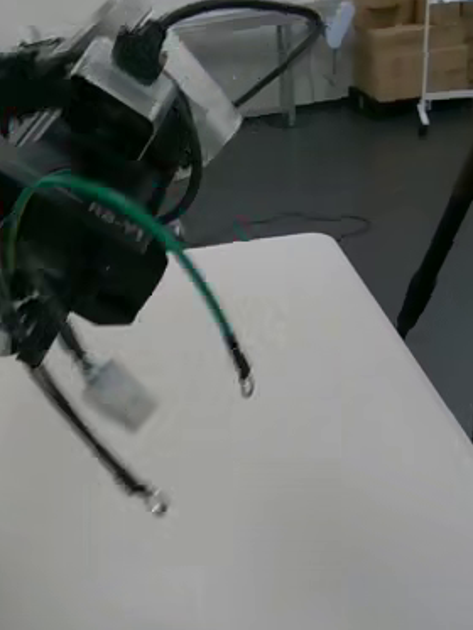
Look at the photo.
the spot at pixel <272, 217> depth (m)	3.33
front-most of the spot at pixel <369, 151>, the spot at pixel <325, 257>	spot at pixel <325, 257>
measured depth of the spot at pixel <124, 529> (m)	0.68
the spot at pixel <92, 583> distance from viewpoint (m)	0.62
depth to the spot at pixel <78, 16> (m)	4.53
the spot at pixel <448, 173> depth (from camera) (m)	3.62
